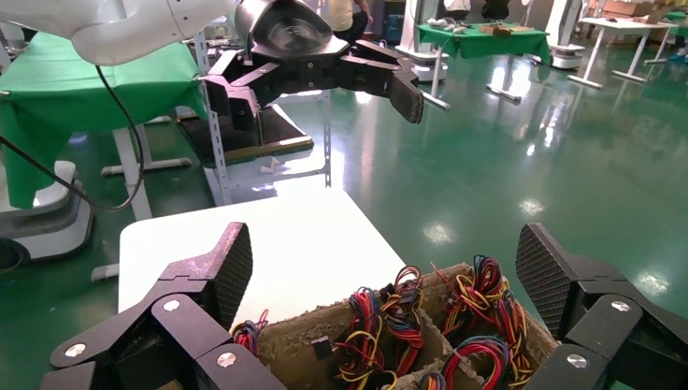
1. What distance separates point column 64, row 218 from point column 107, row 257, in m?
Straight line: 0.255 m.
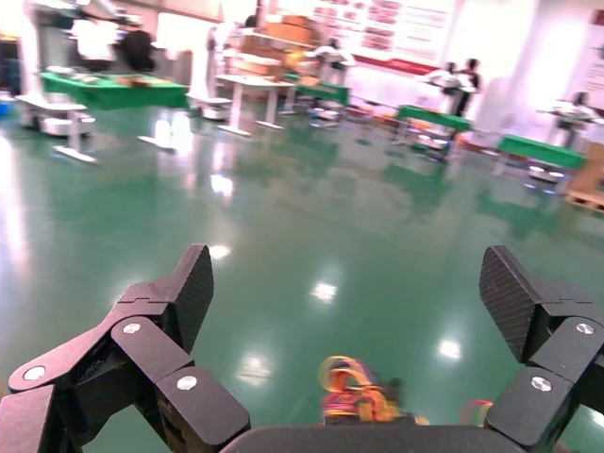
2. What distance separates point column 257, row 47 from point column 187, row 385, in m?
Straight line: 5.742 m.
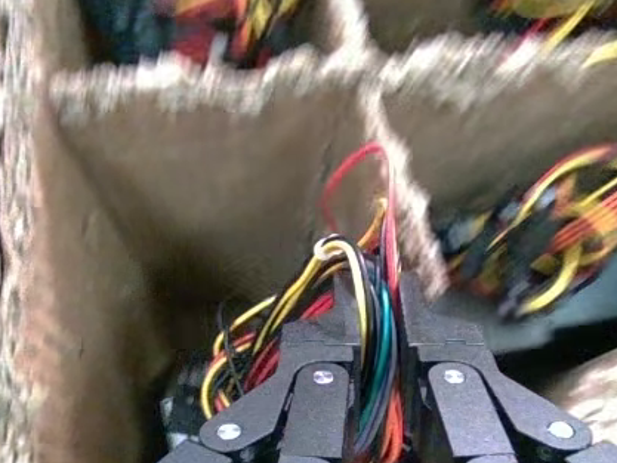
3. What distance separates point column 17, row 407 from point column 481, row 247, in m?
Straight line: 0.166 m.
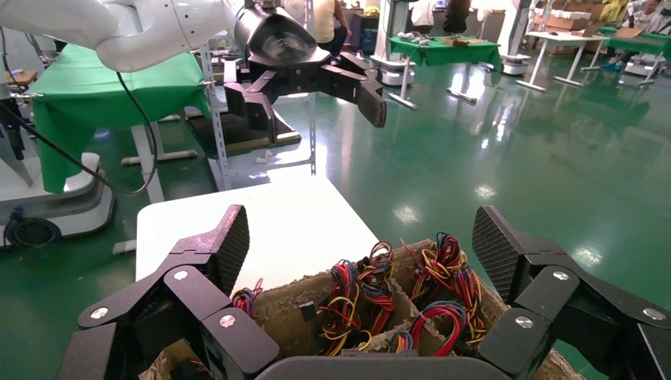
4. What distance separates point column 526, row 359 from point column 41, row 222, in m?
Straight line: 2.132 m.
